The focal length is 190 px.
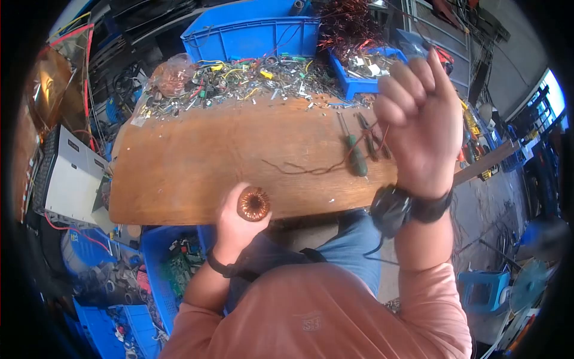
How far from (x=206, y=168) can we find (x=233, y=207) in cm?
19.6

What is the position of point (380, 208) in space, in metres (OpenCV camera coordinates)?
(0.078, 0.029, 0.149)

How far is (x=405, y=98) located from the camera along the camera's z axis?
0.395 feet

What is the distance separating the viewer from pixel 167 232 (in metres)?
0.72

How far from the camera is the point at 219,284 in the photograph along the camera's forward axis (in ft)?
1.00

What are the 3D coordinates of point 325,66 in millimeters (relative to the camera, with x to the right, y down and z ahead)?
(117, -387, 569)

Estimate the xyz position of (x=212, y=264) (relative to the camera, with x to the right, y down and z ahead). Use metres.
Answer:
(-0.147, 0.164, 0.289)

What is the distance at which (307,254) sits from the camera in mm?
543

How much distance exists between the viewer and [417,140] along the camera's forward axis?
0.12 m

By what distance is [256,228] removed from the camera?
309 mm

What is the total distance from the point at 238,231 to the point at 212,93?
46.0 cm

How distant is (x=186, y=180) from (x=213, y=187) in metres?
0.08

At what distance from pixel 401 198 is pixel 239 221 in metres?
0.24

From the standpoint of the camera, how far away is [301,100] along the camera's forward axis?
1.687ft

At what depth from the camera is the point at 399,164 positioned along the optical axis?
0.15 meters

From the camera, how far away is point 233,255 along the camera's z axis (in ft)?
0.97
